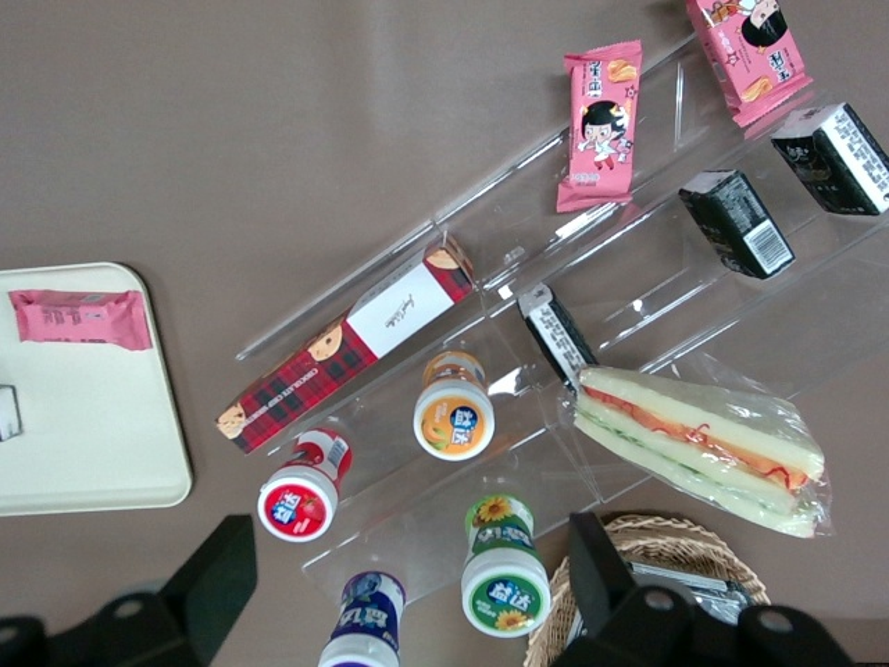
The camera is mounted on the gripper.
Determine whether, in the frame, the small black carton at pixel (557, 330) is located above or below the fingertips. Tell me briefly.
In the frame, the small black carton at pixel (557, 330) is above the fingertips.
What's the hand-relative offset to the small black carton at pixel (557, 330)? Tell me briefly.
About 82 millimetres right, 28 millimetres up and 220 millimetres forward.
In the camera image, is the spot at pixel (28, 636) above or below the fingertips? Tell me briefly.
The spot at pixel (28, 636) appears below the fingertips in the camera image.
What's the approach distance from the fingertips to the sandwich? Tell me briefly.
Around 155 millimetres to go.
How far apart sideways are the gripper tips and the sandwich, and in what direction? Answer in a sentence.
I'd say 152 millimetres right.
